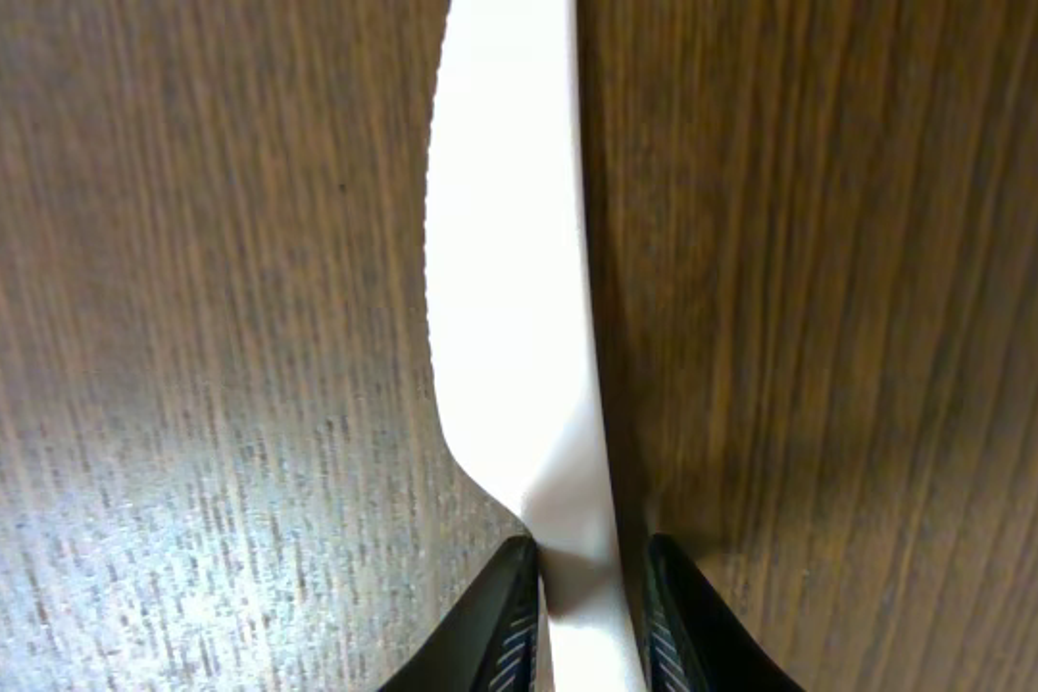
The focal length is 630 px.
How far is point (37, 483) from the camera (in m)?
0.095
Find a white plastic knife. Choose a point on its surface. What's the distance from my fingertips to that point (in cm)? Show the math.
Where the fingertips would meet: at (589, 567), depth ≈ 9.5 cm
White plastic knife: at (510, 333), depth ≈ 8.7 cm
Ahead = object depth - fingertip depth = 8.7 - 9.5 = -0.8 cm
Right of the fingertips ≈ -1.1 cm
Down from the fingertips ≈ -3.6 cm
Straight-line distance = √(ahead² + right² + down²) = √((-0.8)² + (-1.1)² + (-3.6)²) = 3.8 cm
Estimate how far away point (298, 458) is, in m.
0.094
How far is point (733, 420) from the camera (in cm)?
9.3
